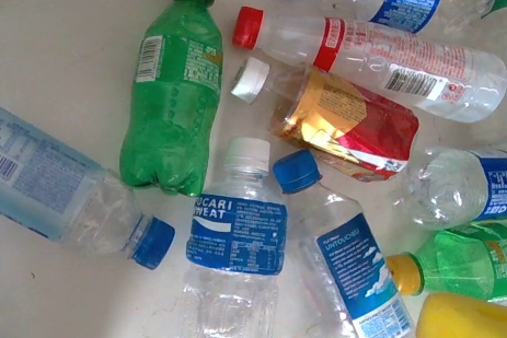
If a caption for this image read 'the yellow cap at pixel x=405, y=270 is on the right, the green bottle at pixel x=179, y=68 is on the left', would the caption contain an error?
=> no
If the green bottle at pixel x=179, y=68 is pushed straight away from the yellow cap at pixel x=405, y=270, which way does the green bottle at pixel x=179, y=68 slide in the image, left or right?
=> left
